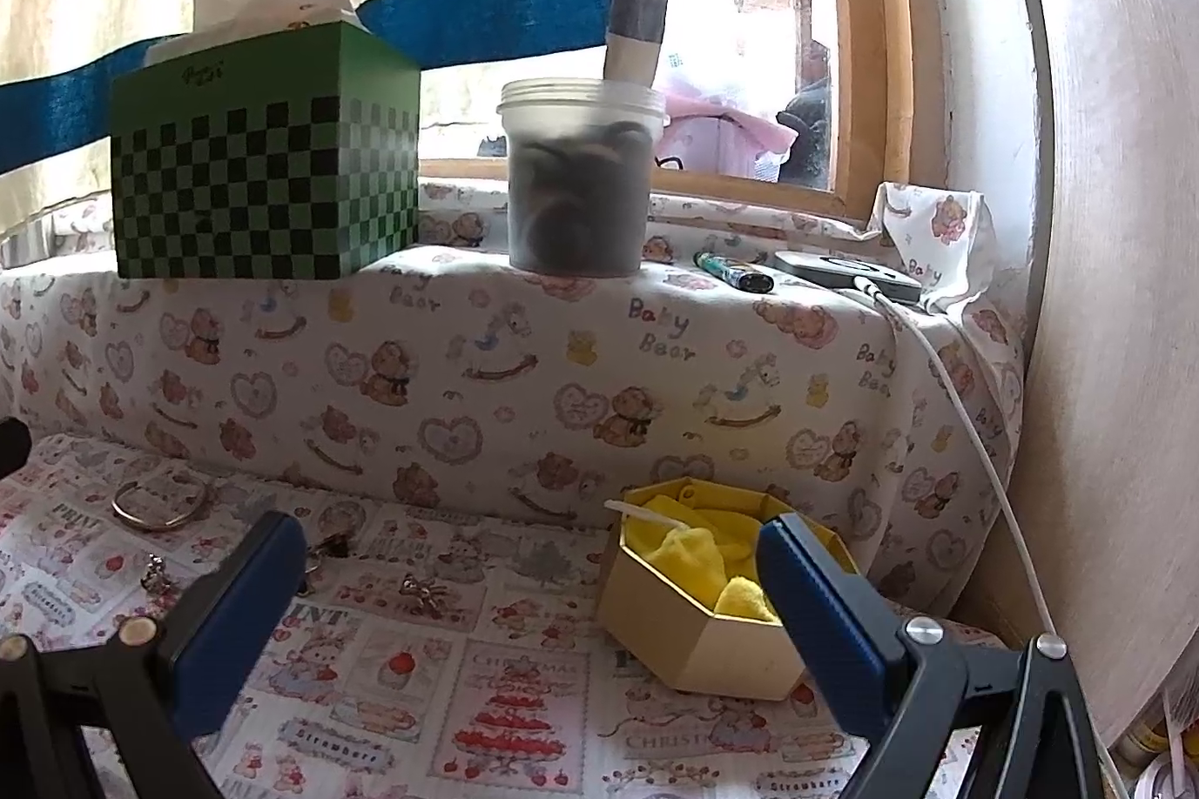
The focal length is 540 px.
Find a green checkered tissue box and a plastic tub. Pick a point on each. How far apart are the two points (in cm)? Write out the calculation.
Green checkered tissue box: pixel (258, 157), depth ≈ 23.5 cm
Plastic tub: pixel (582, 137), depth ≈ 25.6 cm
Difference across the image ≈ 16.7 cm
Depth difference = 25.6 - 23.5 = 2.1 cm
Distance = √(difference across the image² + depth difference²) = √(16.7² + 2.1²) = 16.8 cm
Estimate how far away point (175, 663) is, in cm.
5.3
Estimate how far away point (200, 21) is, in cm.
25.5
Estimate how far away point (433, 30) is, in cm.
30.7
